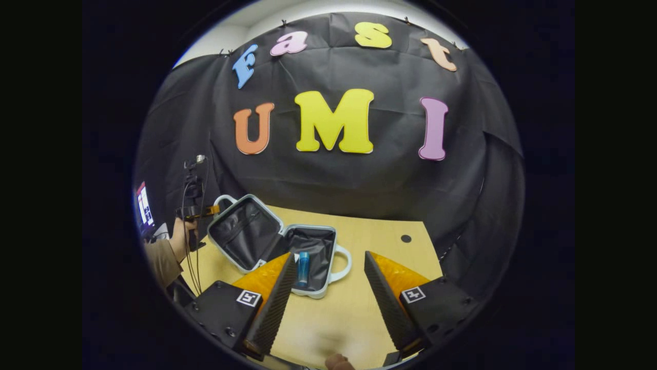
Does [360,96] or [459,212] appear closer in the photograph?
[360,96]

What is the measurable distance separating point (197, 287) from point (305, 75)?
3.817 ft

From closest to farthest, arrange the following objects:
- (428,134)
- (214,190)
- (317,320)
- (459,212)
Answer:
(317,320)
(428,134)
(459,212)
(214,190)

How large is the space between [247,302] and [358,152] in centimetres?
74.9

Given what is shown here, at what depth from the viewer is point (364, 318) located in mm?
380

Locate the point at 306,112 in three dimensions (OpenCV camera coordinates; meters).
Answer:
(-0.085, -0.472, 0.698)

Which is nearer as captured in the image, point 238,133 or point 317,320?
point 317,320

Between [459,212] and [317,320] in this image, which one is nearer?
[317,320]

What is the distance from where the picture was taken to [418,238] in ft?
2.325

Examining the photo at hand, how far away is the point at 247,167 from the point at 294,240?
582 millimetres

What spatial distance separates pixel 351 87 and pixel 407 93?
0.817ft

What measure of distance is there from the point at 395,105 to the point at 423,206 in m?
0.575

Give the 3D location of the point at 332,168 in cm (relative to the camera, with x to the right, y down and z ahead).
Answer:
(3.6, -17.6, 78.6)

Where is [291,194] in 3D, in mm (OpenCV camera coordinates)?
(-180, -41, 913)

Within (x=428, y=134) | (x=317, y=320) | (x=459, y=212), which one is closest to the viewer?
(x=317, y=320)

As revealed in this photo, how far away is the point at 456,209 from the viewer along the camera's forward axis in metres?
0.735

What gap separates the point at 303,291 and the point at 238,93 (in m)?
1.192

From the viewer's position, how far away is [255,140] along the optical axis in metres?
0.846

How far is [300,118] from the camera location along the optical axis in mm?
720

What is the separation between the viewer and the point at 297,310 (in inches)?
16.40

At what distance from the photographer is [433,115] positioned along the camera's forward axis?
1.762 ft

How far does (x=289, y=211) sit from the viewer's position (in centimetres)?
95.0

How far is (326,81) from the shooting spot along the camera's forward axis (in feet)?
1.975
